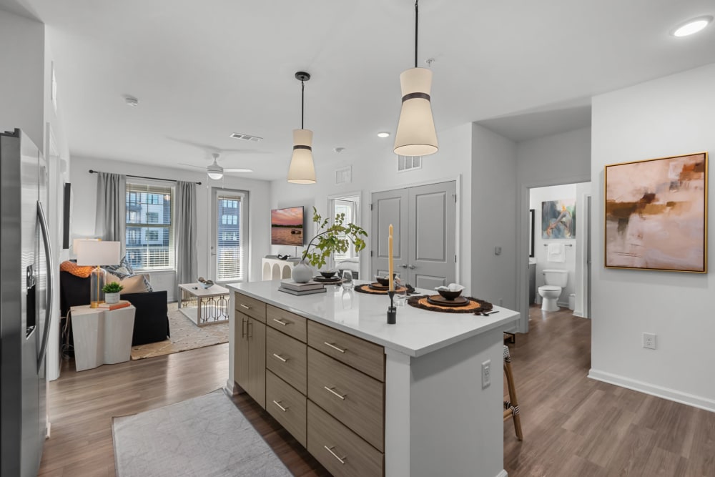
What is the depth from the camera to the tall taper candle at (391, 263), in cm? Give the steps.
Opposite edges: (390, 224), (391, 293)
Actual span across the view ≈ 32.0 cm
Span in pixels = √((391 − 390)² + (293 − 224)²) = 69 px
Focal length ≈ 350 px
Depth = focal length × actual span / span in pixels = 350 × 32.0 / 69 = 162.3 cm
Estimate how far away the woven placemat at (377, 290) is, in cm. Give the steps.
Opposite edges: (353, 287), (407, 292)
Actual span across the view ≈ 36.8 cm
Span in pixels = √((407 − 353)² + (292 − 287)²) = 54 px
Depth = focal length × actual span / span in pixels = 350 × 36.8 / 54 = 238.5 cm
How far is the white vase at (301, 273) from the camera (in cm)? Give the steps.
Opposite edges: (302, 260), (302, 283)
Actual span across the view ≈ 15.7 cm
Span in pixels = 283 − 260 = 23 px
Depth = focal length × actual span / span in pixels = 350 × 15.7 / 23 = 238.9 cm
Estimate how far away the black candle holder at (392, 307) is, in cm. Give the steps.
Opposite edges: (392, 290), (391, 324)
Actual span across the view ≈ 15.3 cm
Span in pixels = √((392 − 391)² + (324 − 290)²) = 34 px
Depth = focal length × actual span / span in pixels = 350 × 15.3 / 34 = 157.5 cm
